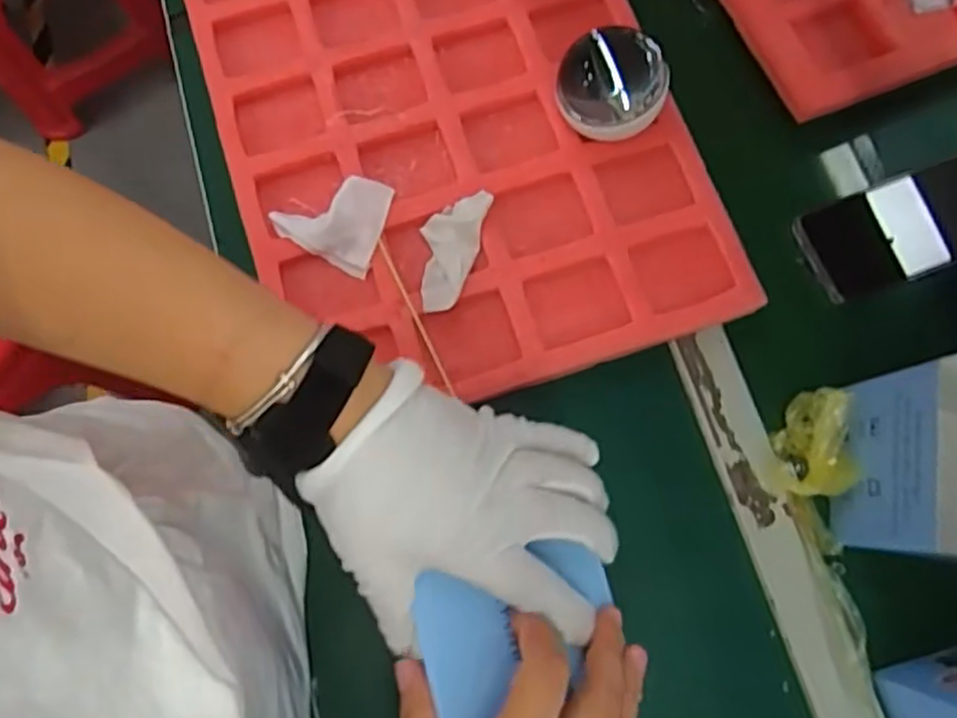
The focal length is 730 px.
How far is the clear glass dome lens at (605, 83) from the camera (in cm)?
51.2
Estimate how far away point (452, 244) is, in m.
0.509
